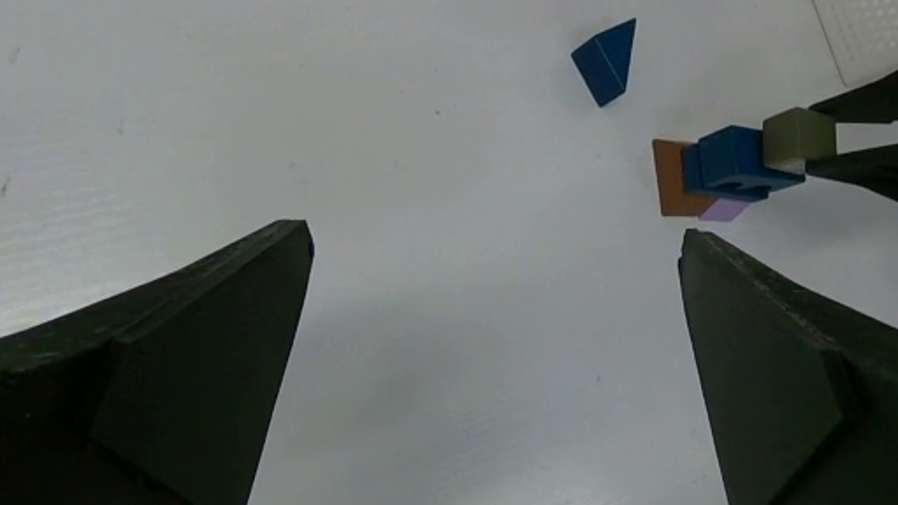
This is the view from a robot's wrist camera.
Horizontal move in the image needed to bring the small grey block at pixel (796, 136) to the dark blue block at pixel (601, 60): left.
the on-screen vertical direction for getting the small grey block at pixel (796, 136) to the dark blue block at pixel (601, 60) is up
